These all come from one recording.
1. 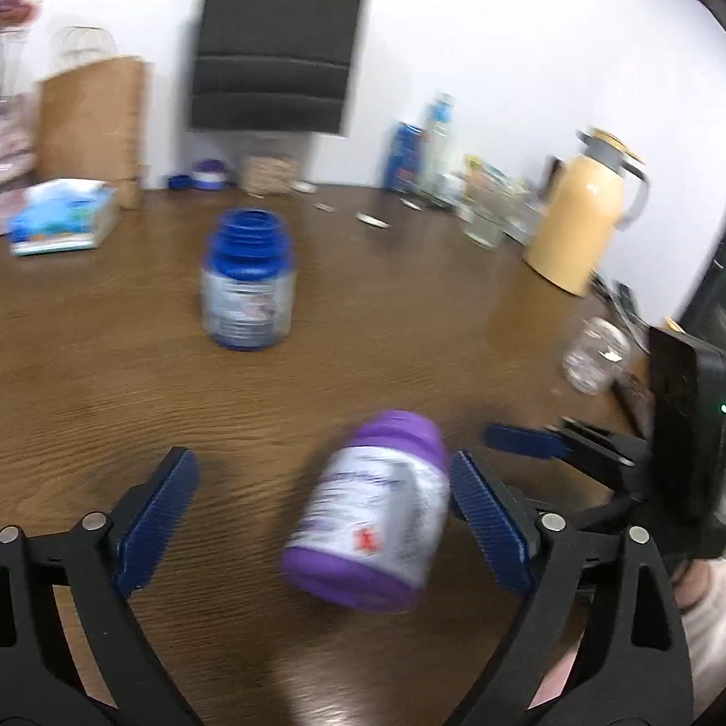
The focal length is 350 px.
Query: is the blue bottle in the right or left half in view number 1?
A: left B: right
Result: A: left
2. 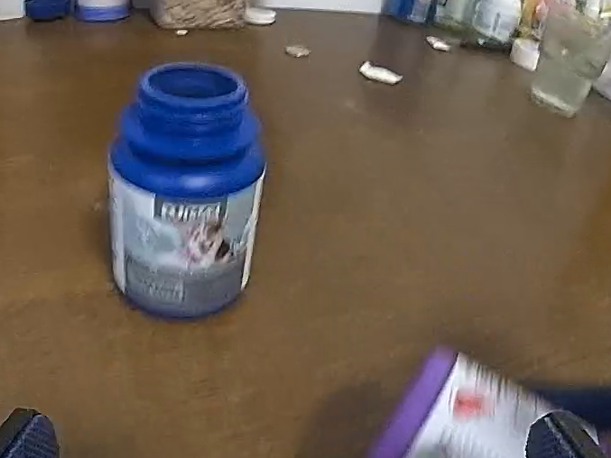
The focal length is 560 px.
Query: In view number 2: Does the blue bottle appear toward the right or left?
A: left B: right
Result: A: left
